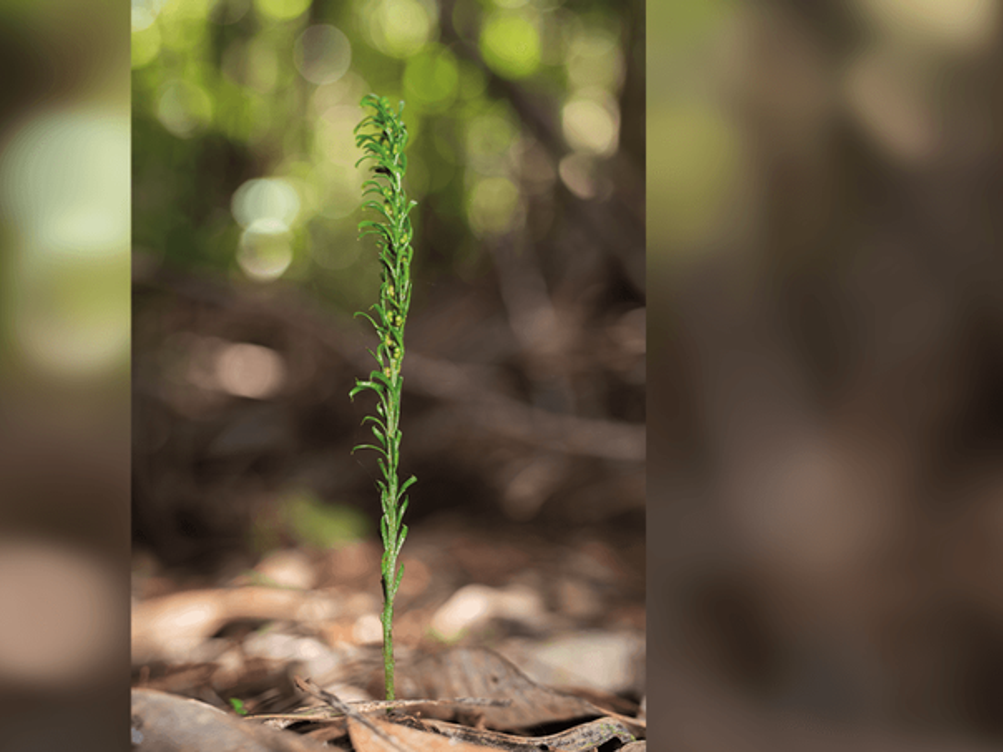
The actual length of the small green plant is close to 158mm.
